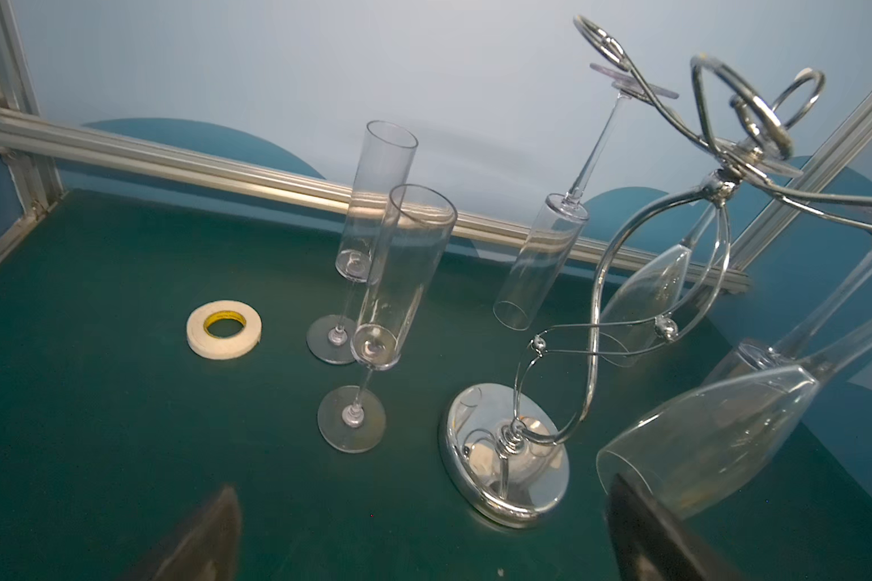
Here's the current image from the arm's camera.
Ignoring sideways offset, the tape roll is ahead of the fingertips along the gripper's pointing direction by 10.2 inches.
The side offset from the fingertips to the tape roll works out to 8.2 inches to the left.
